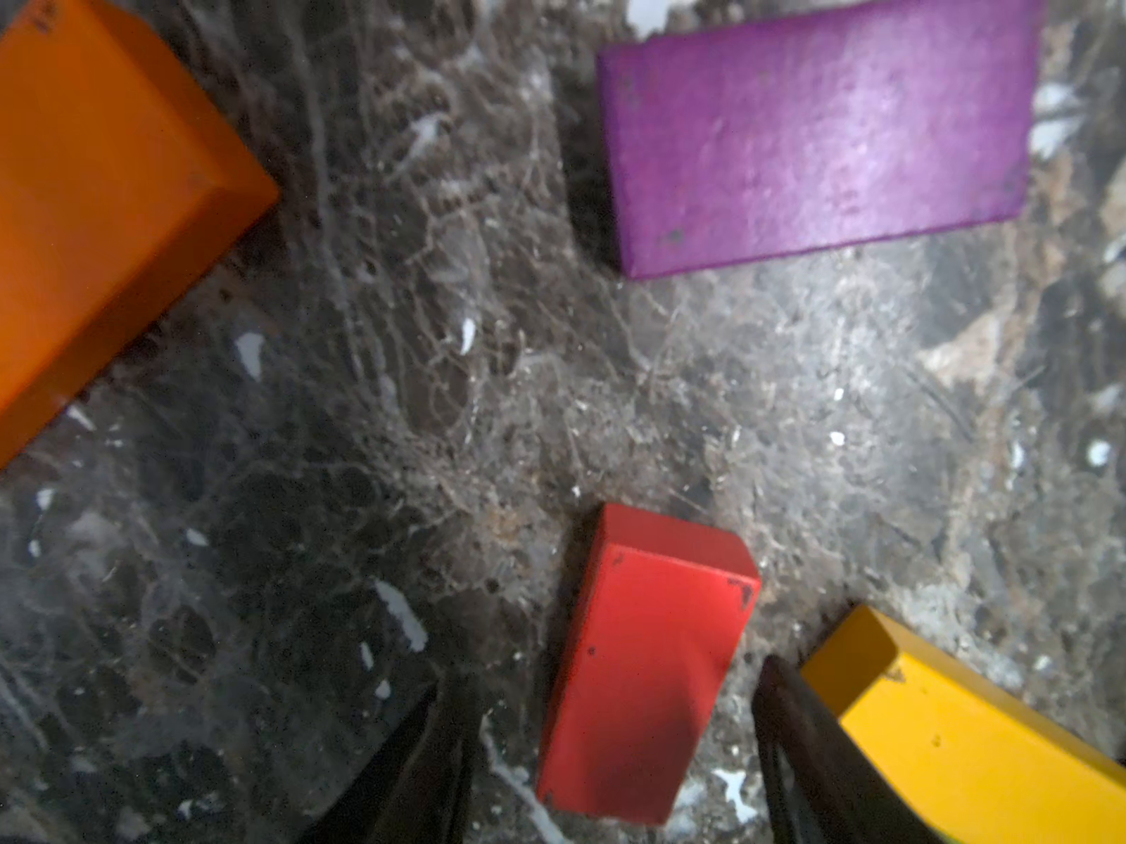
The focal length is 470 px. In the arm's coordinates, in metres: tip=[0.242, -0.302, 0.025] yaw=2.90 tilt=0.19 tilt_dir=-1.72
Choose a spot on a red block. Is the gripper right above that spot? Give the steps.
Red block: pixel (670, 582)
Where the gripper would land: (609, 677)
Error right in the picture ≈ 0.011 m
Error up in the picture ≈ 0.024 m
Picture right, in the arm's axes = (cos(yaw), sin(yaw)) = (cos(2.90), sin(2.90)) = (-0.971, 0.239)
Picture up, in the arm's axes = (-sin(yaw), cos(yaw)) = (-0.239, -0.971)
Move = error right × picture right + error up × picture up = 0.011 × (-0.971, 0.239) + 0.024 × (-0.239, -0.971) = (-0.016, -0.021) m
Target = tip + move = (0.242, -0.302) + (-0.016, -0.021) = (0.226, -0.323) m
Distance to move = √((-0.016)² + (-0.021)²) = 0.026 m
Lined up (within 0.02 m)? 0.026 ≥ 0.02, so no
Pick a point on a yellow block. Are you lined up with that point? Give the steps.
Yellow block: pixel (994, 775)
Where the gripper would land: (609, 677)
Error right in the picture ≈ 0.079 m
Error up in the picture ≈ -0.020 m
Picture right, in the arm's axes = (cos(yaw), sin(yaw)) = (cos(2.90), sin(2.90)) = (-0.971, 0.239)
Picture up, in the arm's axes = (-sin(yaw), cos(yaw)) = (-0.239, -0.971)
Move = error right × picture right + error up × picture up = 0.079 × (-0.971, 0.239) + (-0.020) × (-0.239, -0.971) = (-0.072, 0.038) m
Target = tip + move = (0.242, -0.302) + (-0.072, 0.038) = (0.170, -0.264) m
Distance to move = √((-0.072)² + 0.038²) = 0.081 m
Lined up (within 0.02 m)? 0.081 ≥ 0.02, so no
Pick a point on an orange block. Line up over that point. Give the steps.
Orange block: pixel (107, 186)
Where the gripper would land: (609, 677)
Error right in the picture ≈ -0.070 m
Error up in the picture ≈ 0.085 m
Picture right, in the arm's axes = (cos(yaw), sin(yaw)) = (cos(2.90), sin(2.90)) = (-0.971, 0.239)
Picture up, in the arm's axes = (-sin(yaw), cos(yaw)) = (-0.239, -0.971)
Move = error right × picture right + error up × picture up = -0.070 × (-0.971, 0.239) + 0.085 × (-0.239, -0.971) = (0.048, -0.099) m
Target = tip + move = (0.242, -0.302) + (0.048, -0.099) = (0.290, -0.401) m
Distance to move = √(0.048² + (-0.099)²) = 0.110 m
Lined up before the move (within 0.02 m)? 0.110 ≥ 0.02, so no
